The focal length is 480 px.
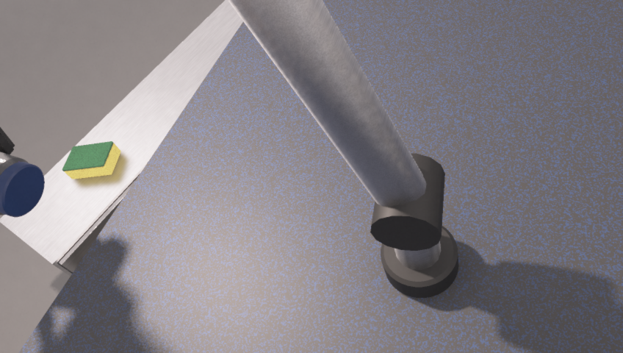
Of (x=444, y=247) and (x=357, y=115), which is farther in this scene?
(x=444, y=247)

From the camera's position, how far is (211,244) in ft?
2.018

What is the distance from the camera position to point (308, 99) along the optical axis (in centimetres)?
31.7

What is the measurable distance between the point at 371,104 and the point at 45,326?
52.3cm

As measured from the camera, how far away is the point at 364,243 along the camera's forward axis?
0.557m

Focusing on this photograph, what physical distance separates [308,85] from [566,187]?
1.212 ft

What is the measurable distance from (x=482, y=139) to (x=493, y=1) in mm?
278

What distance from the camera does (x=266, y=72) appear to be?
31.33 inches

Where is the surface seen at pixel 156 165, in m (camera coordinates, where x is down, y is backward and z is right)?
(-0.017, -0.732, -0.233)

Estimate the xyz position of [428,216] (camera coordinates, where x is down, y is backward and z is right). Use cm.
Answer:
(3.2, -39.2, 9.5)

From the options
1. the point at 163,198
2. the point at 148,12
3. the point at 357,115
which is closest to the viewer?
the point at 357,115

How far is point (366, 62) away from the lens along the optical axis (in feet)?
2.439

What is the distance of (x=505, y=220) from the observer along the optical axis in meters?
0.528

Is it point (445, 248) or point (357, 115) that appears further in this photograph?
point (445, 248)

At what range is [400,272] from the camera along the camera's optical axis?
0.487 m

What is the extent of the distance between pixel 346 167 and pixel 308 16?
0.368m

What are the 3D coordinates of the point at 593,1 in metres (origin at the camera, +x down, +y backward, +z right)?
(-0.250, -0.693, 0.404)

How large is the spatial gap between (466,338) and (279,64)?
327 millimetres

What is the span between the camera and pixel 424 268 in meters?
0.482

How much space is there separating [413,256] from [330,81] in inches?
8.89

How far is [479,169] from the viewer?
57.6 cm

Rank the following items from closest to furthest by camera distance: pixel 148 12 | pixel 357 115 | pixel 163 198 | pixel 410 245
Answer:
pixel 357 115, pixel 410 245, pixel 163 198, pixel 148 12

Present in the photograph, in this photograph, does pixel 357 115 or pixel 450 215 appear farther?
pixel 450 215
